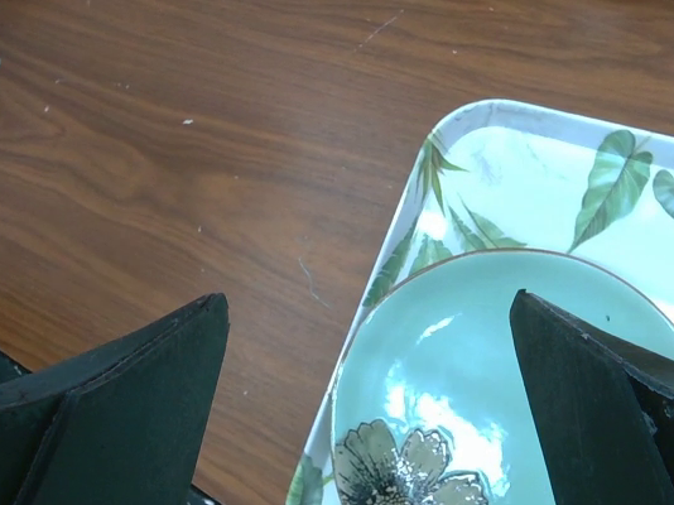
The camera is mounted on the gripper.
<question>If you had to point to where the floral tray @ (663, 210) is, would you point left or right of centre?</question>
<answer>right</answer>
<question>To retreat from the floral tray @ (663, 210), should a gripper at the image's centre head right or left in the picture?</question>
<answer>left</answer>
